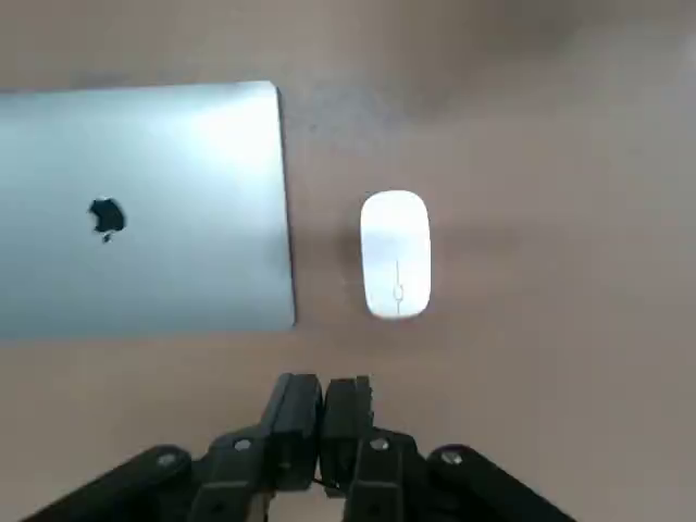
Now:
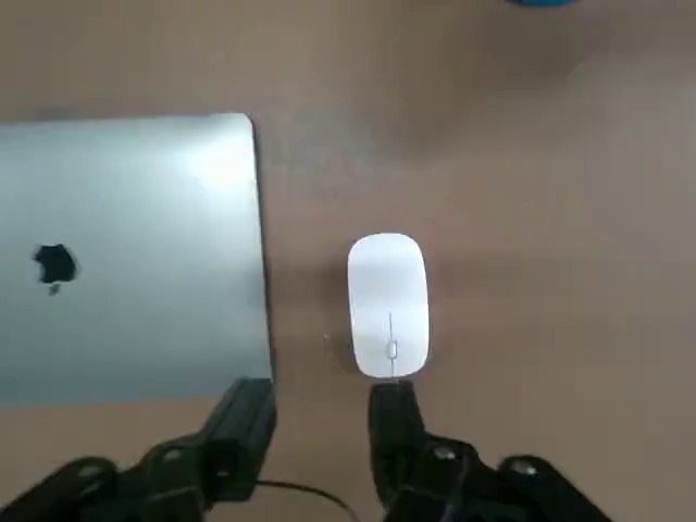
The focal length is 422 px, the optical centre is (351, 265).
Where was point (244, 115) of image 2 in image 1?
[270, 83]
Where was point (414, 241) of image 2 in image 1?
[420, 199]
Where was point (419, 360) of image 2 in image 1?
[422, 303]
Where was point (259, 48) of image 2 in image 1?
[282, 19]
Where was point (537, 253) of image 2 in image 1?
[530, 210]
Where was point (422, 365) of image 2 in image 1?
[425, 307]
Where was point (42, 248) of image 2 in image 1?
[95, 202]
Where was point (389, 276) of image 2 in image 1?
[397, 228]
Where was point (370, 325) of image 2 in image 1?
[379, 271]
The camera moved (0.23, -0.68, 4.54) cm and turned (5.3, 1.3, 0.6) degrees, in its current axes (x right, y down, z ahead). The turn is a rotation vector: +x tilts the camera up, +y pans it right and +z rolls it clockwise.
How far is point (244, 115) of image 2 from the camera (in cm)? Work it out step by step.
In image 1: (270, 83)
Lens distortion: small
Without the rotation = (270, 83) rotated by (-5.3, -1.3, -0.6) degrees = (261, 128)
Parallax in x = 261 - 244 = 17 px
Pixels from centre = 261 - 351 = -90 px
Depth = (focal length * move right - pixels from centre * move ahead) / parallax = (422 * 0.23 - (-90) * 4.54) / 17 = (97.06 - (-408.6)) / 17 = 505.66 / 17 = 29.7 cm
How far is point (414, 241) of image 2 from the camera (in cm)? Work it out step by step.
In image 1: (420, 199)
Lens distortion: small
Without the rotation = (420, 199) rotated by (-5.3, -1.3, -0.6) degrees = (409, 238)
Parallax in x = 409 - 414 = -5 px, too small to triangulate
Depth ≈ 32.4 cm
